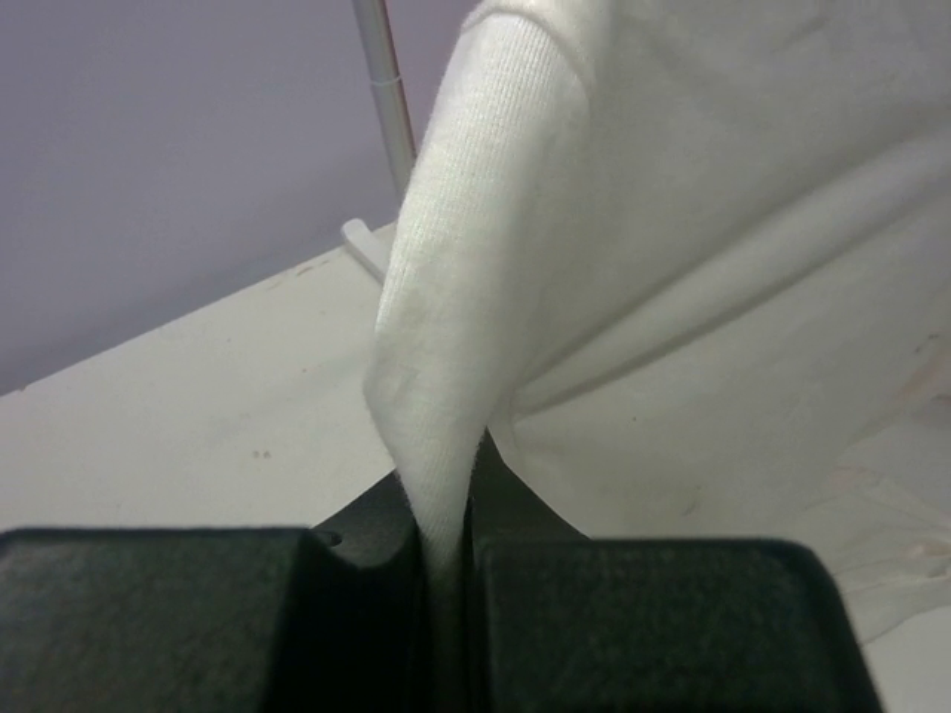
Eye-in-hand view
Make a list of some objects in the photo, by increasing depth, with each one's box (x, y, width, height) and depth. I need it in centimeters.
1. clear plastic bag: [788, 466, 163, 177], 41.4 cm
2. metal pole: [352, 0, 64, 201], 46.2 cm

